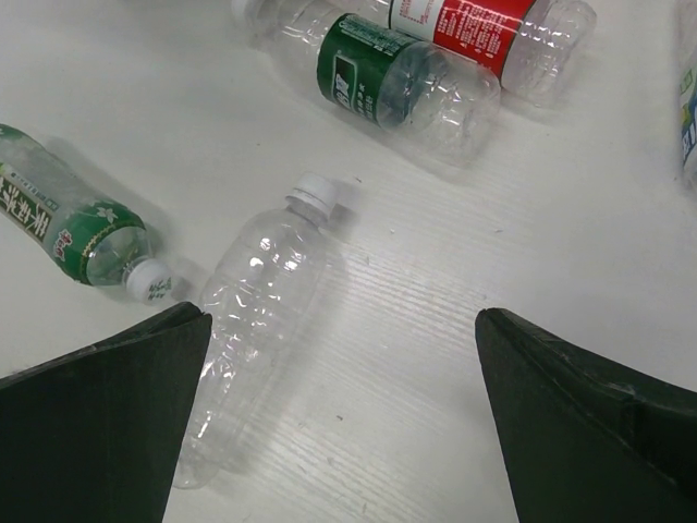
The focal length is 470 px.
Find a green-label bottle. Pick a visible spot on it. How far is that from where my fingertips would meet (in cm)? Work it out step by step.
Where the fingertips would meet: at (340, 317), depth ≈ 14.9 cm
Green-label bottle: at (87, 229), depth ≈ 32.1 cm
Forward = object depth - fingertip depth = 32.1 - 14.9 = 17.2 cm
Right of the fingertips ≈ -17.7 cm
Down from the fingertips ≈ -3.9 cm
Straight-line distance = √(forward² + right² + down²) = √(17.2² + (-17.7)² + (-3.9)²) = 25.0 cm
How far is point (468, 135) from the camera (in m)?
0.308
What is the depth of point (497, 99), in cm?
30.3
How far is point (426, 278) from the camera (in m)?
0.323
